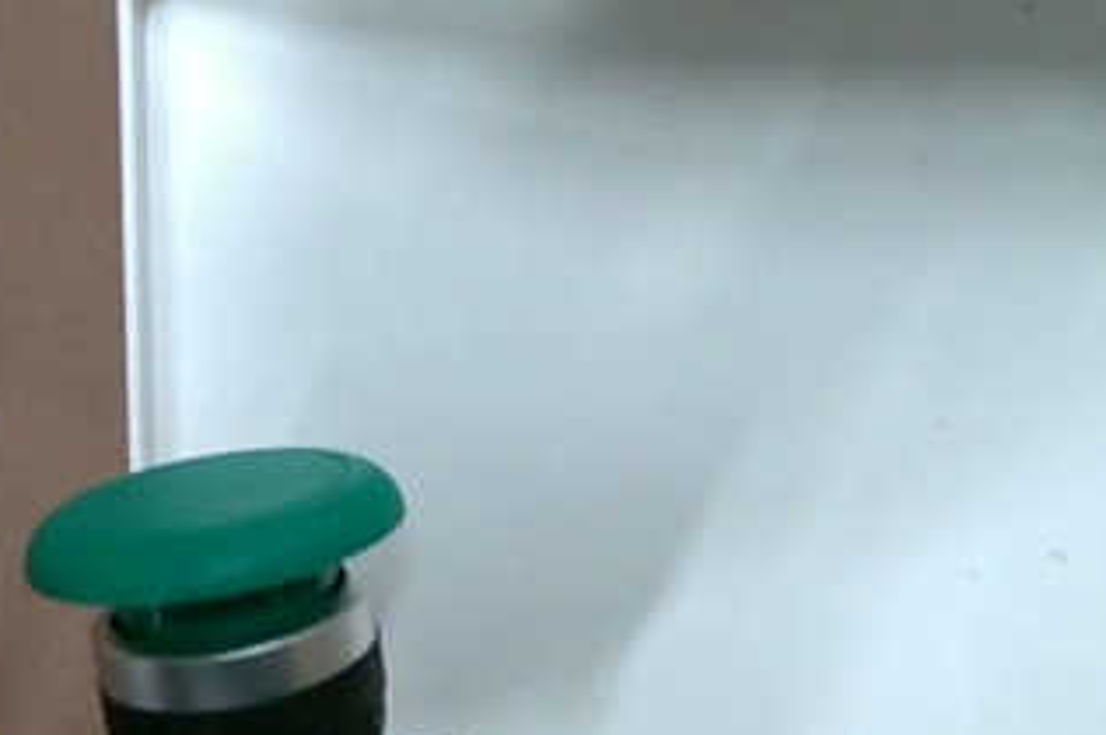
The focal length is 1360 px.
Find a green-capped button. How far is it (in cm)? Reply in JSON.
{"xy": [222, 526], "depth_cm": 13.5}
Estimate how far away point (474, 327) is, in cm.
19.1
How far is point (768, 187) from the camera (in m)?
0.19
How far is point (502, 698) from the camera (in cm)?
20.7
